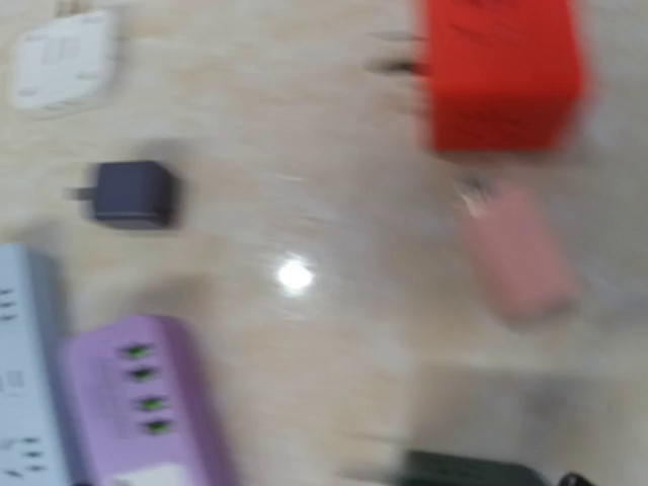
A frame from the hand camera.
How far does point x=50, y=124 lie from the point of view of this shot? In inches, please. Return JSON.

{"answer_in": 10.6}

For this photo, is point x=529, y=79 or point x=147, y=110 closer to the camera? Return JSON.

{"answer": "point x=529, y=79"}

Point x=265, y=256 is how far from the camera? In inches, please. Return JSON.

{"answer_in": 9.1}

Kindly provide the distance between point x=131, y=323 and point x=265, y=256. In inches, please. Return JSON.

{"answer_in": 2.6}

how far is it point x=347, y=463 to point x=50, y=124
In inches, please. Return JSON.

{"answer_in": 9.3}

Range to point x=131, y=323? In inches, please. Return JSON.

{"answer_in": 8.0}

What distance is point x=347, y=463 from the camera at? In inches, please. Return JSON.

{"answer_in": 8.2}

Find the distance between point x=616, y=58 and the camera. In inches, please. Return JSON.

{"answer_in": 8.6}

